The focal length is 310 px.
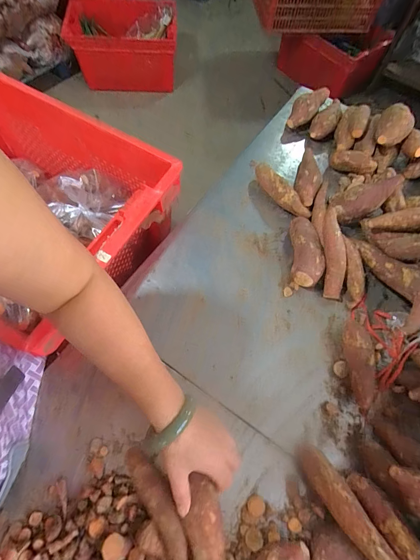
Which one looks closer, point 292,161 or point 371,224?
point 371,224

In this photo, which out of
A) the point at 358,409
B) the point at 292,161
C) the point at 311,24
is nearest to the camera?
the point at 358,409

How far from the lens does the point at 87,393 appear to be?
1.610ft

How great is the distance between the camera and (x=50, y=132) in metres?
0.68

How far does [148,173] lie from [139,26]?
1.90 m

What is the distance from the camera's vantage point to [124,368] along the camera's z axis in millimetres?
366

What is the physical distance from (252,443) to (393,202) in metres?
0.51

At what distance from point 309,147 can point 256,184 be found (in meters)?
0.18

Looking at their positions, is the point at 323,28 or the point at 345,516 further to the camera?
the point at 323,28

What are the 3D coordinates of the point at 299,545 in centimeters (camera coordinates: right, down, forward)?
(11.3, 33.6, 39.0)

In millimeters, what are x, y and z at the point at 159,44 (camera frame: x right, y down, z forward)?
(-258, -1214, 1585)

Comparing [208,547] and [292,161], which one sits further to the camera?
[292,161]

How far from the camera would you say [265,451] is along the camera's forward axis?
0.47 meters

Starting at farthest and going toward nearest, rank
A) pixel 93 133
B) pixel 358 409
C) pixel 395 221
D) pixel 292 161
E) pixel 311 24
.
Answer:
pixel 311 24 > pixel 292 161 > pixel 93 133 > pixel 395 221 > pixel 358 409

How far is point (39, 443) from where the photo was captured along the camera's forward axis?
45.8 cm

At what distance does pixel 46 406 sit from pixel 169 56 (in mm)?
1863

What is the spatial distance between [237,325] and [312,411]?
0.18m

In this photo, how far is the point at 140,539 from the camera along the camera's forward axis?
15.19 inches

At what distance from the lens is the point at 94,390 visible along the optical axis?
49.2 cm

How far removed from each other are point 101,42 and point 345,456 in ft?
7.14

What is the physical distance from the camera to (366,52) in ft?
6.30

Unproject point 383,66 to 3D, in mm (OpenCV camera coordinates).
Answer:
(1177, -1442, 2085)

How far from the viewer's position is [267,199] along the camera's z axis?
65.5cm
